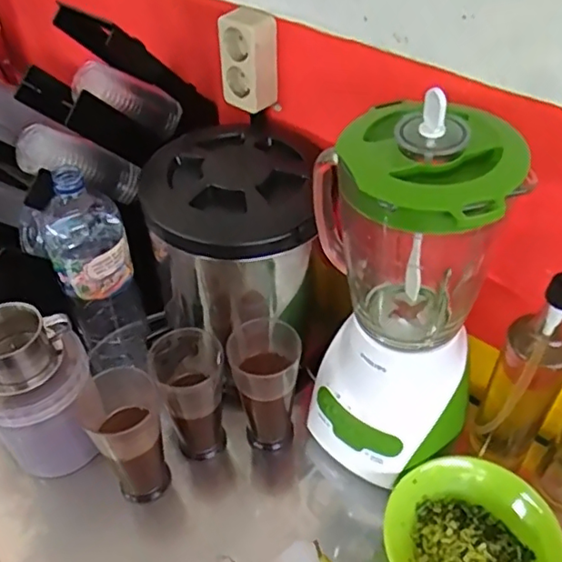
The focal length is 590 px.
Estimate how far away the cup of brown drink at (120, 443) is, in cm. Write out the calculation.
Endpoints: (113, 368), (133, 501)
True size: about 14.8 cm
Size in pixels = sqrt((133 - 113)^2 + (501 - 368)^2) = 134 px
Distance from the camera = focal length * true size / size in pixels = 590 * 14.8 / 134 = 65.2 cm
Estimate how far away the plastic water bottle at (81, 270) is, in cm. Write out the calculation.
Endpoints: (49, 186), (146, 357)
True size: about 23.7 cm
Size in pixels = sqrt((146 - 49)^2 + (357 - 186)^2) = 197 px
Distance from the camera = focal length * true size / size in pixels = 590 * 23.7 / 197 = 71.0 cm
